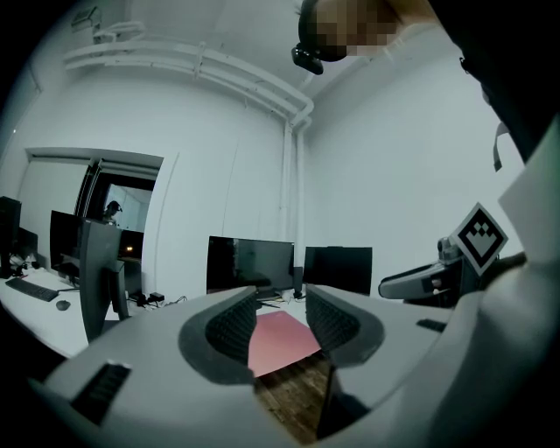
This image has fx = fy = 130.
<question>Would the surface at (x=382, y=224) be farther from the viewpoint than the mat @ (x=282, y=337)? Return a boolean.</question>
<answer>true</answer>
<question>what is distance of the surface at (x=348, y=240) to the camera</question>
<answer>approximately 1.121m</answer>
<question>farther from camera: the surface at (x=358, y=253) than the surface at (x=371, y=151)? Return a boolean.</question>
<answer>false</answer>
<question>How far apart are the mat @ (x=282, y=337) and the surface at (x=371, y=151) in real space, point to point?</question>
<answer>approximately 1.555m</answer>
<question>How far back from the lens is the surface at (x=355, y=226)?</question>
<answer>approximately 1.085m</answer>
<question>Tell me if the surface at (x=240, y=244) is beyond 0.4m from the camera. Return a boolean.</question>
<answer>true</answer>
<question>How far does the surface at (x=257, y=234) lie from the point of view of this shot?</question>
<answer>approximately 1.132m</answer>
